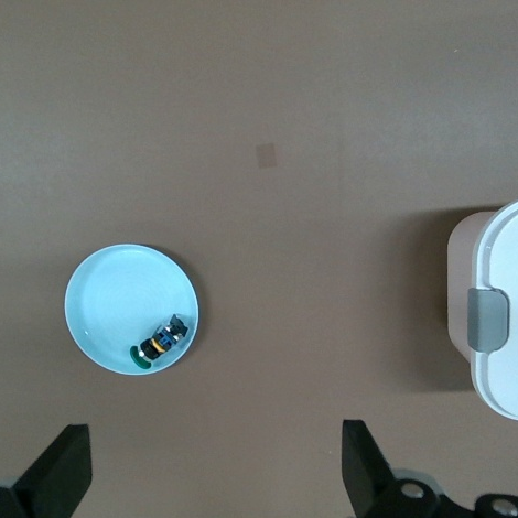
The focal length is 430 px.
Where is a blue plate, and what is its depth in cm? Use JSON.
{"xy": [126, 291], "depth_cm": 59.3}
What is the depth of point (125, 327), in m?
0.601
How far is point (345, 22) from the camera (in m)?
0.519
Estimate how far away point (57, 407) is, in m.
0.632
